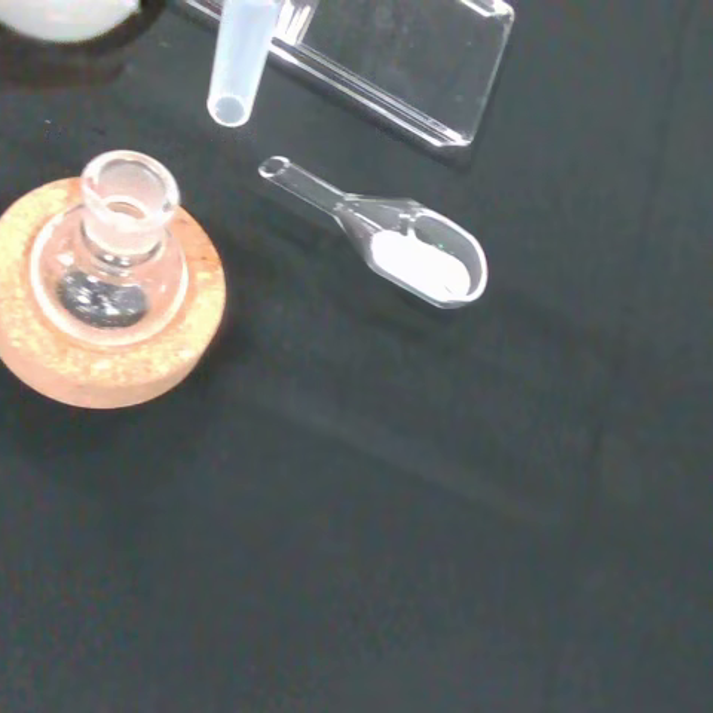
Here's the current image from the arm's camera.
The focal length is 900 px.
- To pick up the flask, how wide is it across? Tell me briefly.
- 4.8 centimeters wide.
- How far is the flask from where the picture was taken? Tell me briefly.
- Somewhere near 30.7 centimeters.
